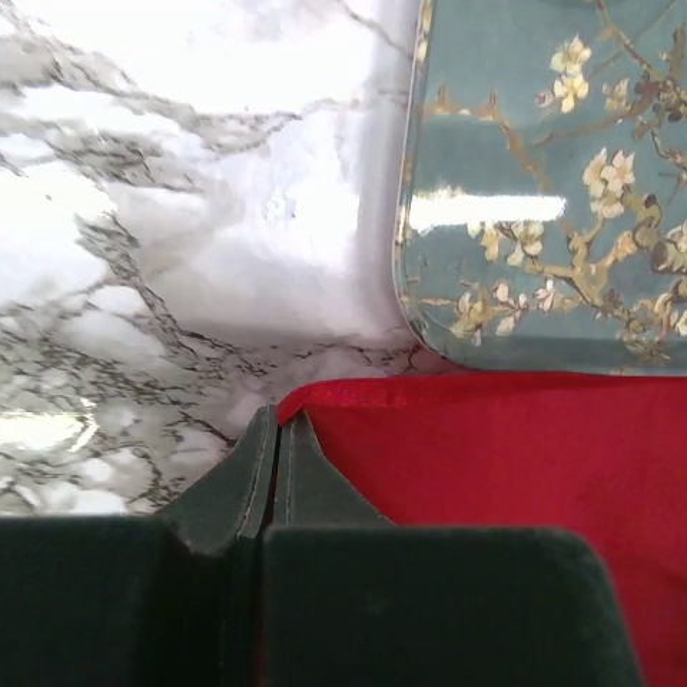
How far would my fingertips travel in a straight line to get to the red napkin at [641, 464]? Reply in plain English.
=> Around 201 mm to the red napkin.
